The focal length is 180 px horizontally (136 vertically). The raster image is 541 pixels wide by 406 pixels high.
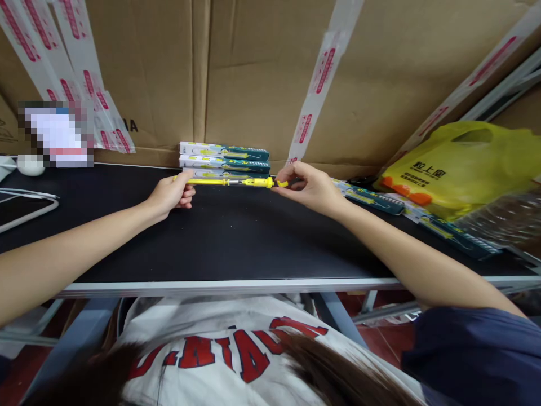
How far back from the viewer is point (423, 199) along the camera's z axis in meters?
0.510

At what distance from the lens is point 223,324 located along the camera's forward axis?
0.796ft

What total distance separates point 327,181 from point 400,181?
34.4cm

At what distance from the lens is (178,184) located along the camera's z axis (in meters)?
0.264

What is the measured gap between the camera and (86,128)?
340 mm

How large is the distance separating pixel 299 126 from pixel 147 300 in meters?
0.648

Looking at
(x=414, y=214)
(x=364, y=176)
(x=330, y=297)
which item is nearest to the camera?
(x=330, y=297)

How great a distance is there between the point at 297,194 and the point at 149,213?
0.740ft

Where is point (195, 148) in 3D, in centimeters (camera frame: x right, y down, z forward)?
(-17.7, -17.2, 41.2)

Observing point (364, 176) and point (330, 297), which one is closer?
point (330, 297)

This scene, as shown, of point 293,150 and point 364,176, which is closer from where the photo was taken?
point 293,150

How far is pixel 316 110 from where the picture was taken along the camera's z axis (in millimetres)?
455

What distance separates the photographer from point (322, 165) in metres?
0.573

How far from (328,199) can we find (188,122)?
0.364 metres

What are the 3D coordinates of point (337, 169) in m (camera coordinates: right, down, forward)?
(0.183, -0.129, 0.597)

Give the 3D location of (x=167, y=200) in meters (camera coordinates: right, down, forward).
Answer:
(-0.152, -0.006, 0.246)

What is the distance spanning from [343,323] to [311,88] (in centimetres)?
63.1

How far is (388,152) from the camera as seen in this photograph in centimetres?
61.8

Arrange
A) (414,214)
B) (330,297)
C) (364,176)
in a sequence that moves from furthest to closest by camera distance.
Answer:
1. (364,176)
2. (414,214)
3. (330,297)

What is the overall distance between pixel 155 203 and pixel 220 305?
24.9 centimetres

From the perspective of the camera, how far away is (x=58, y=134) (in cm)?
28.9

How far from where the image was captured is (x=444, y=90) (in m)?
0.535
